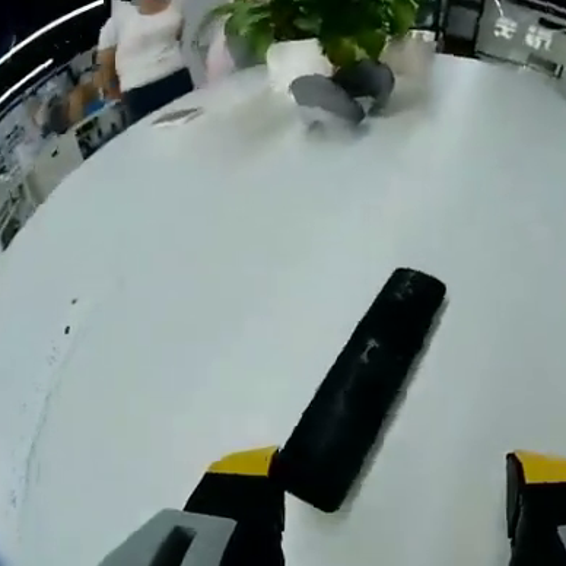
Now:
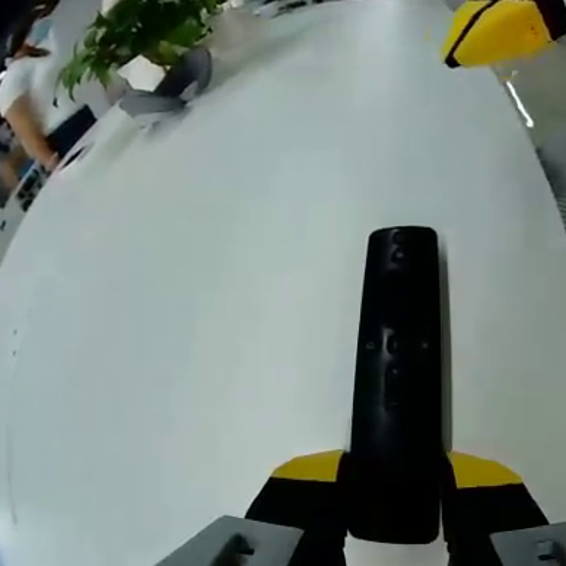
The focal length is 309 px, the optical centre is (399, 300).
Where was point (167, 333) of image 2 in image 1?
[471, 417]
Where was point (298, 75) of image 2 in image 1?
[493, 143]
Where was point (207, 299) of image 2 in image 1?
[521, 387]
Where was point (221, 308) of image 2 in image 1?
[538, 399]
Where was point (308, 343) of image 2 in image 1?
out of view
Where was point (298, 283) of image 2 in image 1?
out of view
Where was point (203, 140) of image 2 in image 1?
[420, 179]
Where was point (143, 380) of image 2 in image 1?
[437, 469]
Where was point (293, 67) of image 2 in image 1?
[480, 131]
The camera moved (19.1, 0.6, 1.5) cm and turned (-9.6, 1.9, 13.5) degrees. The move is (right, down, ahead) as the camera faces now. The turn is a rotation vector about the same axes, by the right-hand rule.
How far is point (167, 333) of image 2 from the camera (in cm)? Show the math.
Match in image 1: (471, 417)
Lens distortion: too large to triangulate
Estimated depth ~ 15.2 cm
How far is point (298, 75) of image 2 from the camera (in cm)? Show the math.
Match in image 1: (493, 143)
Lens distortion: too large to triangulate
Estimated depth ~ 31.3 cm
